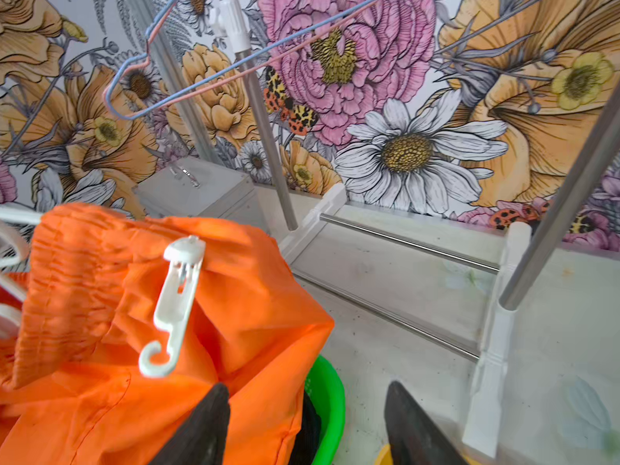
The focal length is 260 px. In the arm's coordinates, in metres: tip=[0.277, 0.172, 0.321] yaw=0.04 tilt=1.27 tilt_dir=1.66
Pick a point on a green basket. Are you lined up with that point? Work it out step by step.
Green basket: pixel (325, 388)
Where the gripper would land if lowered straight down: below the image
Offset right in the image: about -0.021 m
Offset up in the image: about 0.080 m
Image right, in the arm's axes = (cos(yaw), sin(yaw)) = (cos(0.04), sin(0.04)) = (0.999, 0.040)
Image up, in the arm's axes = (-sin(yaw), cos(yaw)) = (-0.040, 0.999)
Move = offset right * image right + offset up * image up = -0.021 * (0.999, 0.040) + 0.080 * (-0.040, 0.999) = (-0.024, 0.079) m
Goal = tip + move = (0.277, 0.172) + (-0.024, 0.079) = (0.253, 0.251) m
Length of the move = sqrt((-0.024)^2 + 0.079^2) = 0.083 m
Lined up (within 0.02 m)? 0.083 >= 0.02, so no
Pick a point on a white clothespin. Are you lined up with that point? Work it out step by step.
White clothespin: pixel (184, 252)
Where the gripper would land if lowered straight down: below the image
Offset right in the image: about -0.061 m
Offset up in the image: about 0.059 m
Image right, in the arm's axes = (cos(yaw), sin(yaw)) = (cos(0.04), sin(0.04)) = (0.999, 0.040)
Image up, in the arm's axes = (-sin(yaw), cos(yaw)) = (-0.040, 0.999)
Move = offset right * image right + offset up * image up = -0.061 * (0.999, 0.040) + 0.059 * (-0.040, 0.999) = (-0.063, 0.057) m
Goal = tip + move = (0.277, 0.172) + (-0.063, 0.057) = (0.214, 0.229) m
Length of the move = sqrt((-0.063)^2 + 0.057^2) = 0.085 m
Lined up (within 0.02 m)? 0.085 >= 0.02, so no
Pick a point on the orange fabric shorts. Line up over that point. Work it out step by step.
Orange fabric shorts: pixel (60, 403)
Where the gripper would land if lowered straight down: below the image
Offset right in the image: about -0.257 m
Offset up in the image: about 0.044 m
Image right, in the arm's axes = (cos(yaw), sin(yaw)) = (cos(0.04), sin(0.04)) = (0.999, 0.040)
Image up, in the arm's axes = (-sin(yaw), cos(yaw)) = (-0.040, 0.999)
Move = offset right * image right + offset up * image up = -0.257 * (0.999, 0.040) + 0.044 * (-0.040, 0.999) = (-0.259, 0.034) m
Goal = tip + move = (0.277, 0.172) + (-0.259, 0.034) = (0.018, 0.206) m
Length of the move = sqrt((-0.259)^2 + 0.034^2) = 0.261 m
Lined up already (within 0.02 m)? 0.261 >= 0.02, so no
